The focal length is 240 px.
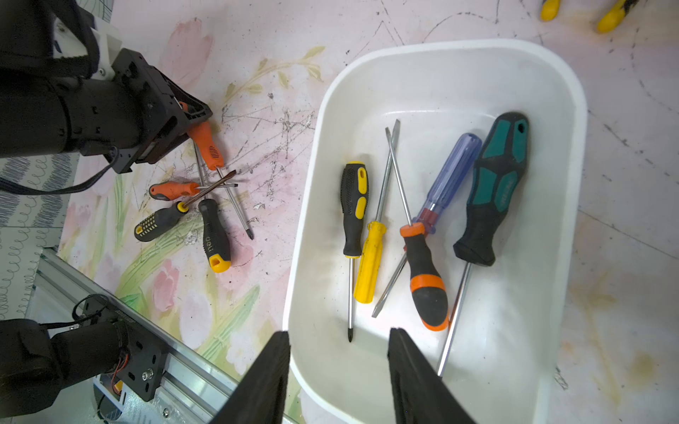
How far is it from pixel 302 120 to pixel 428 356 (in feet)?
0.838

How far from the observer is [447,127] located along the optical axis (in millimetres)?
214

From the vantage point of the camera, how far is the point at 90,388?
0.365 meters

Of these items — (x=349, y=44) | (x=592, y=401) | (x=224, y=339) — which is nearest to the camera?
(x=592, y=401)

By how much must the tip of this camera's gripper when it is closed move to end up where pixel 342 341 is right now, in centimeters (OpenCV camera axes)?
(0.6, 6.8, 13.0)

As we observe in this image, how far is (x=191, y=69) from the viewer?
0.361 meters

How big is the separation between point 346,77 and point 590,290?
9.13 inches

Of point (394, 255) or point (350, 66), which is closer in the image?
point (350, 66)

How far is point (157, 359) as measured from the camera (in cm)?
31.4

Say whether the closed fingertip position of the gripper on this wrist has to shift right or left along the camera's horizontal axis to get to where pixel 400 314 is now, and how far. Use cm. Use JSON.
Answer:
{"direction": "right", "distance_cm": 5.8}

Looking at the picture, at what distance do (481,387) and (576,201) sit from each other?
0.462 feet

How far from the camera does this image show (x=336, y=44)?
270mm

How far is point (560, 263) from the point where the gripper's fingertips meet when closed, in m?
0.125

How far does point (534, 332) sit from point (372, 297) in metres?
0.114

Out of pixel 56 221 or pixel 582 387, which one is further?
pixel 56 221

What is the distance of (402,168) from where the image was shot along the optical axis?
226 mm

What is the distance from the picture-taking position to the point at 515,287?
0.562 ft

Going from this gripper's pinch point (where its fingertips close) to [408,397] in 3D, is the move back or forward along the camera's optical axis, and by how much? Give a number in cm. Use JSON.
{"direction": "back", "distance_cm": 2.1}

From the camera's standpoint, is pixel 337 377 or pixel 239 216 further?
pixel 239 216

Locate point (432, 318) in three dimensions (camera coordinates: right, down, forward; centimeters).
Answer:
(7.5, 8.0, 18.4)

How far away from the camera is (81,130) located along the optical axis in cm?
18.4

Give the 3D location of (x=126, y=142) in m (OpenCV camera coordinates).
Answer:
(-0.195, -0.056, 0.221)

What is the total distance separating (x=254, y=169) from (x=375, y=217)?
16.4 centimetres

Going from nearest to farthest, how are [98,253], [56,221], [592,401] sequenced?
[592,401]
[98,253]
[56,221]

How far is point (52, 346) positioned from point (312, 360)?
33.5cm

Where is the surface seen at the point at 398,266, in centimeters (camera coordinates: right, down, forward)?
(5.5, 5.0, 21.2)

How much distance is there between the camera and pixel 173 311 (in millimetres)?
326
